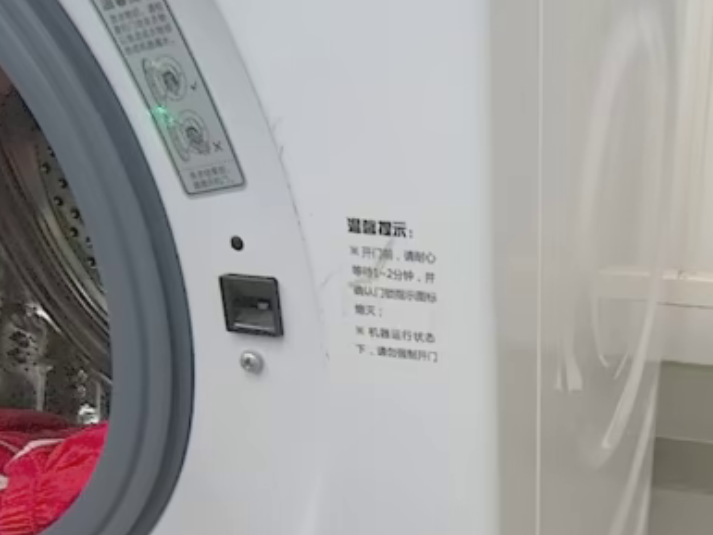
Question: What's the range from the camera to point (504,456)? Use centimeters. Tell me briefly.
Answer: In camera coordinates, point (504,456) has a depth of 32.2 cm.

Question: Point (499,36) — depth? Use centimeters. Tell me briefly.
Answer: Along the camera's viewing axis, point (499,36) is 28.6 cm out.

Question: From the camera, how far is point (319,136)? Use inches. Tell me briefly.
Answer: The distance between the lens and point (319,136) is 12.2 in.

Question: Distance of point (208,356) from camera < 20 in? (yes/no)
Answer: yes

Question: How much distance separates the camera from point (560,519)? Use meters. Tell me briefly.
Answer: The distance from the camera to point (560,519) is 0.407 m.

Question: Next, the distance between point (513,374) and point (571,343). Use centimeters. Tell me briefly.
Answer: As the crow flies, point (513,374) to point (571,343) is 8.4 cm.

